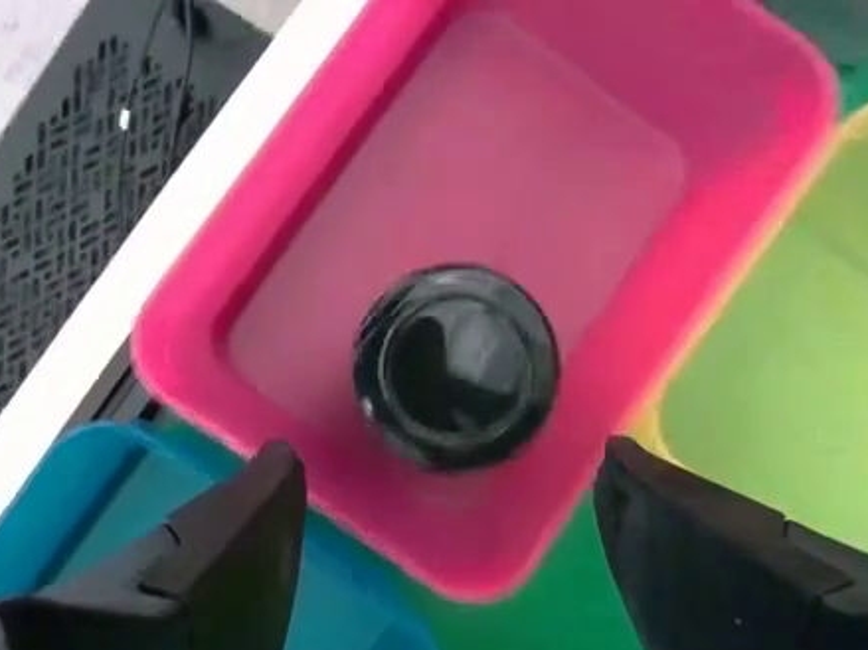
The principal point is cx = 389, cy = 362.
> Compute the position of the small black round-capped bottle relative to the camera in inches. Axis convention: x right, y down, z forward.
(0.6, 0.1, 5.2)
